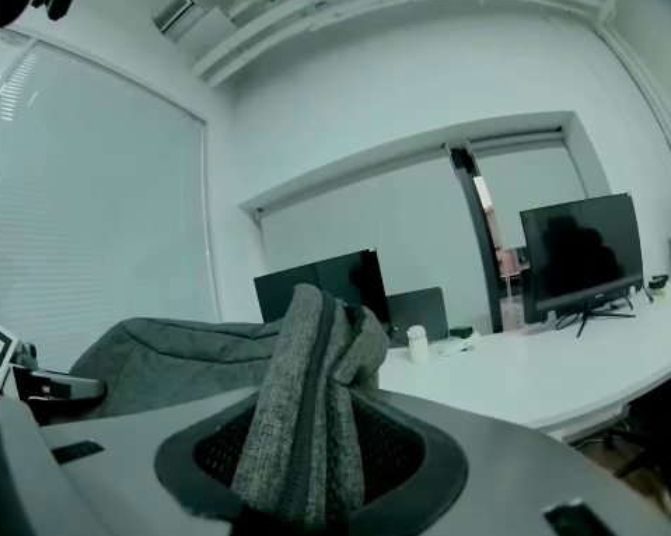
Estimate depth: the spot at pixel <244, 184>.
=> I'd estimate 51.7 inches.
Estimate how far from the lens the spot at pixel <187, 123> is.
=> It's roughly 39.9 inches from the lens.
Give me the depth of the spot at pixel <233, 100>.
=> 57.8 inches or so.
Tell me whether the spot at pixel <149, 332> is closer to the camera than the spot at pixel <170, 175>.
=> Yep.
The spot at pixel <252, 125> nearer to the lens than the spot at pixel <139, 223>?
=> Nope.
